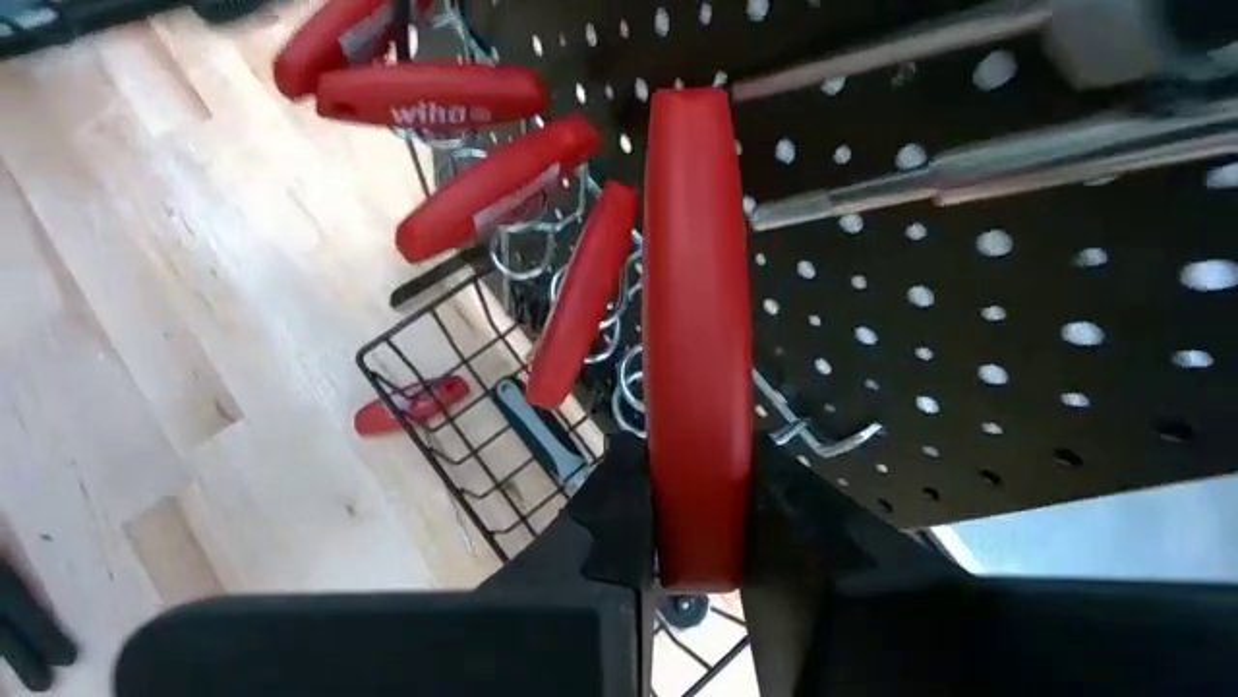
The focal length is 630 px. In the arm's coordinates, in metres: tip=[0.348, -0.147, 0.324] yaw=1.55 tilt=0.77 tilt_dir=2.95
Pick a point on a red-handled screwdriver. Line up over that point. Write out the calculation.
Red-handled screwdriver: pixel (695, 291)
Going straight down, the gripper lands at: (690, 457)
Error right in the image ≈ -0.006 m
Error up in the image ≈ 0.017 m
Image right, in the arm's axes = (cos(yaw), sin(yaw)) = (cos(1.55), sin(1.55)) = (0.021, 1.000)
Image up, in the arm's axes = (-sin(yaw), cos(yaw)) = (-1.000, 0.021)
Move = error right × image right + error up × image up = -0.006 × (0.021, 1.000) + 0.017 × (-1.000, 0.021) = (-0.017, -0.006) m
New position = tip + move = (0.348, -0.147) + (-0.017, -0.006) = (0.331, -0.153) m
Length of the move = √((-0.017)² + (-0.006)²) = 0.018 m
Lined up to begin with (within 0.02 m)? 0.018 < 0.02, so yes
